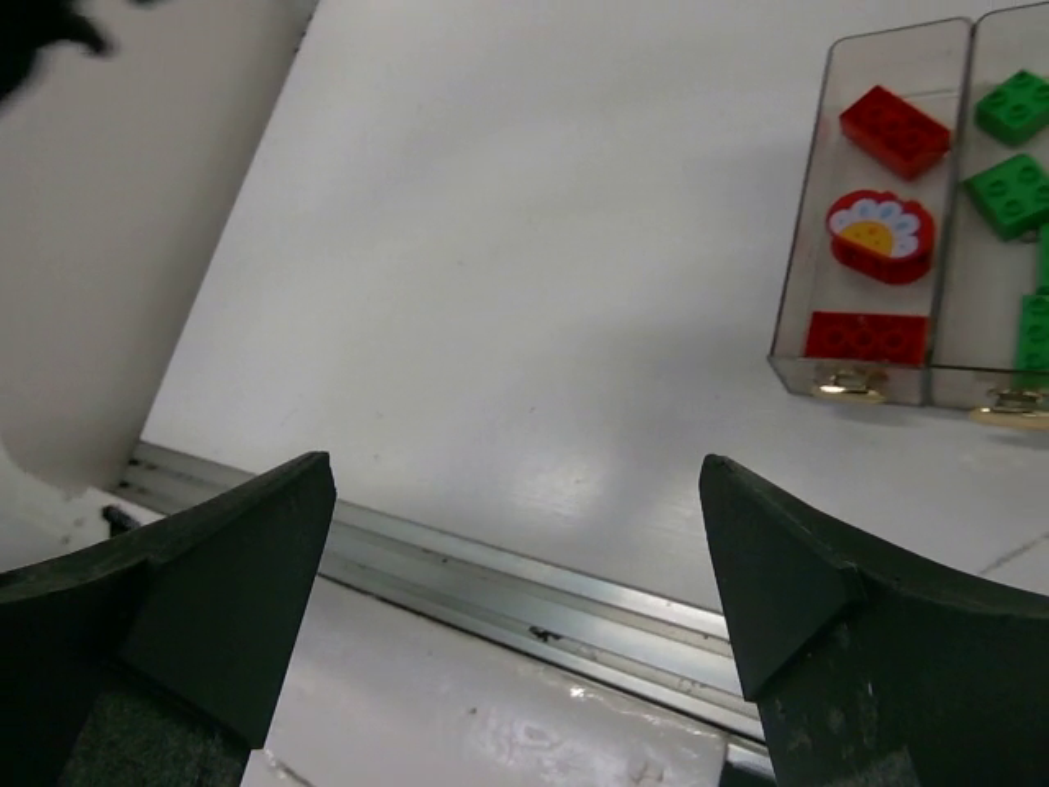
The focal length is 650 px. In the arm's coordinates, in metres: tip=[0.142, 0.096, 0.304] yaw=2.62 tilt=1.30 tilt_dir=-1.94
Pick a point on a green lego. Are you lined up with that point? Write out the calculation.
Green lego: at (1013, 110)
Spot straight below the gripper: (778, 582)
Gap right in the picture ≈ 0.177 m
Gap up in the picture ≈ 0.261 m
Picture right, in the arm's axes = (cos(yaw), sin(yaw)) = (cos(2.62), sin(2.62)) = (-0.867, 0.498)
Picture up, in the arm's axes = (-sin(yaw), cos(yaw)) = (-0.498, -0.867)
Move = gap right × picture right + gap up × picture up = 0.177 × (-0.867, 0.498) + 0.261 × (-0.498, -0.867) = (-0.283, -0.138) m
New position = tip + move = (0.142, 0.096) + (-0.283, -0.138) = (-0.141, -0.042) m
Distance to move = √((-0.283)² + (-0.138)²) = 0.315 m
Lined up (within 0.02 m)? 0.315 ≥ 0.02, so no
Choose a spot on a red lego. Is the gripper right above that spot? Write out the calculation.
Red lego: at (882, 123)
Spot straight below the gripper: (778, 582)
Gap right in the picture ≈ 0.110 m
Gap up in the picture ≈ 0.280 m
Picture right, in the arm's axes = (cos(yaw), sin(yaw)) = (cos(2.62), sin(2.62)) = (-0.867, 0.498)
Picture up, in the arm's axes = (-sin(yaw), cos(yaw)) = (-0.498, -0.867)
Move = gap right × picture right + gap up × picture up = 0.110 × (-0.867, 0.498) + 0.280 × (-0.498, -0.867) = (-0.235, -0.188) m
New position = tip + move = (0.142, 0.096) + (-0.235, -0.188) = (-0.093, -0.092) m
Distance to move = √((-0.235)² + (-0.188)²) = 0.301 m
Lined up (within 0.02 m)? 0.301 ≥ 0.02, so no
